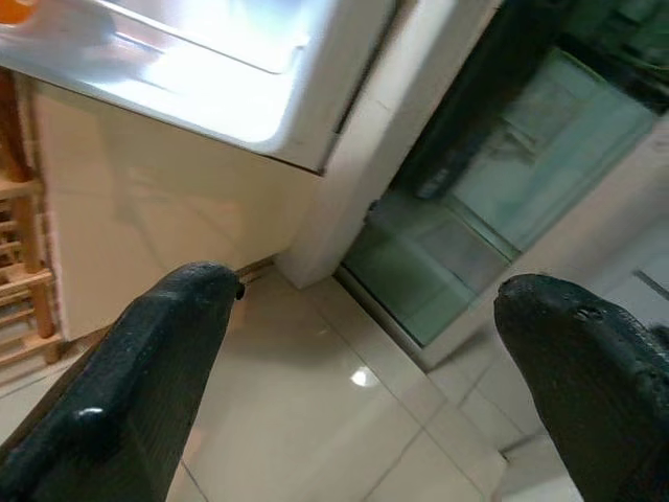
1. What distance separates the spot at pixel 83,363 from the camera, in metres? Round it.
0.06
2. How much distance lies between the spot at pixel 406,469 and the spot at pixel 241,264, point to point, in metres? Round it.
0.56
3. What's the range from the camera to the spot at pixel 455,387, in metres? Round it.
1.09
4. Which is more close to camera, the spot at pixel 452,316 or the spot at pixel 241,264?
spot at pixel 241,264
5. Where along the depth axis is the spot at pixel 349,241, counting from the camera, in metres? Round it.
1.05
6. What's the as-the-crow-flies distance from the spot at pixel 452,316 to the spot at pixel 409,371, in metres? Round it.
0.24
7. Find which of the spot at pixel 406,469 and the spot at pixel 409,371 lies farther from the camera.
spot at pixel 409,371
